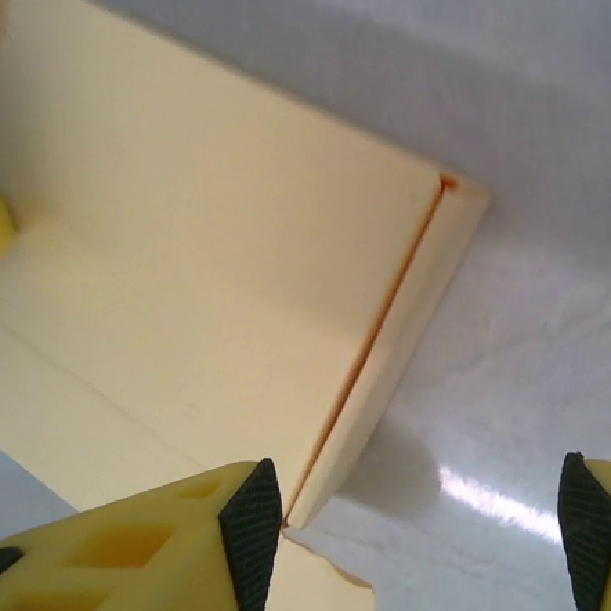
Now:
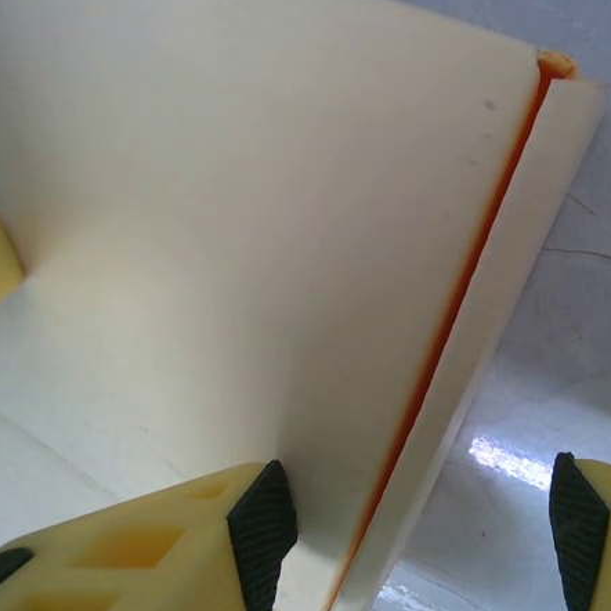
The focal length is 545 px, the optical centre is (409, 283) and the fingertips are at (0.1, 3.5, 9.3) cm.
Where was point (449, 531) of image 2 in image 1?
[379, 473]
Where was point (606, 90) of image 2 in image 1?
[489, 190]
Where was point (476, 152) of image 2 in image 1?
[396, 226]
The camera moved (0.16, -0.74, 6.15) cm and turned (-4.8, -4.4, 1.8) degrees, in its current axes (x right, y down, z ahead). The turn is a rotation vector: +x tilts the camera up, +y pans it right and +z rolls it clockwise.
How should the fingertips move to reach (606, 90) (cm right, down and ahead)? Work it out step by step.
Match in image 1: (489, 190)
Lens distortion: small
With the camera's turn undone = (489, 190) rotated by (4.8, 4.4, -1.8) degrees = (530, 137)
Parallax in x = 530 - 606 = -76 px
Pixels from centre = 530 - 409 = 121 px
Depth = (focal length × move right - pixels from centre × move ahead) / parallax = (545 × 0.16 - 121 × 6.15) / (-76) = (87.2 - 744.15) / (-76) = -656.95 / (-76) = 8.6 cm
Right of the camera = (x - centre x) × depth / focal length = (606 - 409) × 8.6 / 545 = 3.1 cm
Down from the camera = (y - centre y) × depth / focal length = (90 - 283) × 8.6 / 545 = -3.0 cm
Offset = (right, down, depth) - fingertips = (3.1, -3.0, 8.6) - (0.1, 3.5, 9.3) = (3.0, -6.5, -0.7) cm
Would closing now pinch that exact spot? no
